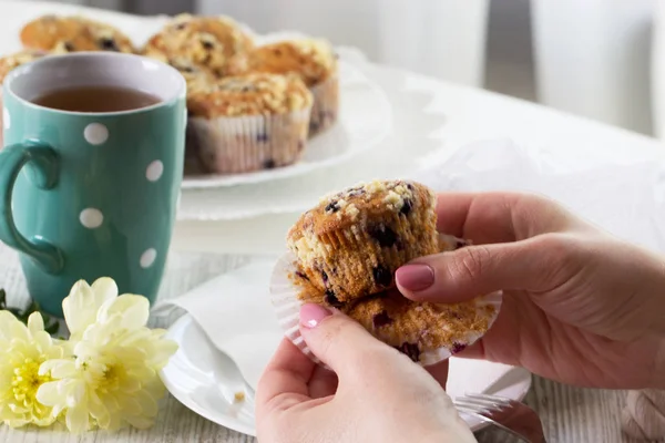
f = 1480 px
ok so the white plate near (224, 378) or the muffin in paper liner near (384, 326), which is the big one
If the white plate near (224, 378) and the muffin in paper liner near (384, 326) were placed side by side, the bigger would be the white plate.
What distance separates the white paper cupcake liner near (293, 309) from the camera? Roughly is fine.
The camera sees the white paper cupcake liner near (293, 309) at a depth of 61 cm.
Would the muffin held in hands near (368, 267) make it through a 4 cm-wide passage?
no
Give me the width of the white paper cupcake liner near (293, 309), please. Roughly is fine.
The estimated width of the white paper cupcake liner near (293, 309) is 9 cm.
